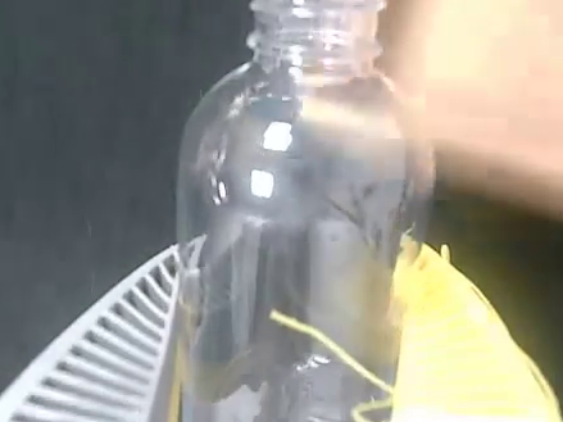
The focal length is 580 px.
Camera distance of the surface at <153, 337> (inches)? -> 3.9
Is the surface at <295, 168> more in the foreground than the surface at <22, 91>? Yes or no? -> yes
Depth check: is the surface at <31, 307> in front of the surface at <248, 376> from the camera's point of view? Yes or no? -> no
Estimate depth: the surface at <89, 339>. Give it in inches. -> 3.8
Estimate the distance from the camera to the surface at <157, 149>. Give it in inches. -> 9.1
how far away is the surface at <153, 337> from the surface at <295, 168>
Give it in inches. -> 1.5
